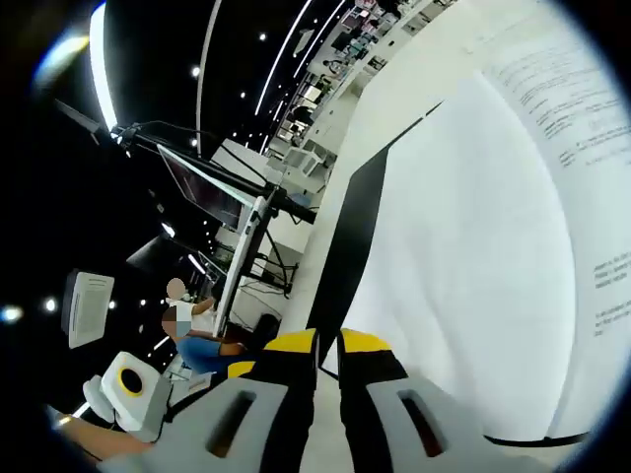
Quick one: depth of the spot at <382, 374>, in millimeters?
67

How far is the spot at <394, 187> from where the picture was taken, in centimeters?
22.7

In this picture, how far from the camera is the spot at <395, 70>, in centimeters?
44.4

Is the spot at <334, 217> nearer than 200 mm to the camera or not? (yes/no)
no

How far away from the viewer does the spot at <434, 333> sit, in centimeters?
10.5

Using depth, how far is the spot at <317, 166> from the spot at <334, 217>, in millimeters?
2791

